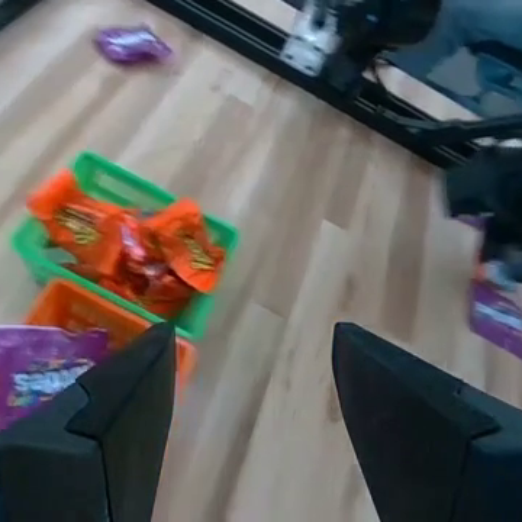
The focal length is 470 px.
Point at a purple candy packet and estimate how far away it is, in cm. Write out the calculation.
Position in the image: (129, 44)
Endpoints: (99, 46), (164, 42)
Size in the image = sqrt((164 - 99)^2 + (46 - 42)^2) = 65 px
Actual size: about 8.1 cm
Depth = focal length * actual size / size in the image = 470 * 8.1 / 65 = 58.6 cm
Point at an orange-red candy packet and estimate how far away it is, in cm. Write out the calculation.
Position in the image: (174, 225)
Endpoints: (166, 208), (216, 286)
Size in the image = sqrt((216 - 166)^2 + (286 - 208)^2) = 93 px
Actual size: about 7.6 cm
Depth = focal length * actual size / size in the image = 470 * 7.6 / 93 = 38.4 cm
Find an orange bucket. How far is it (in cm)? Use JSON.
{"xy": [71, 309], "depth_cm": 34.5}
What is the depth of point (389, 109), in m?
0.660
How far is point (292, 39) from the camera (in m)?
0.654
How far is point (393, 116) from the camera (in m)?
0.641
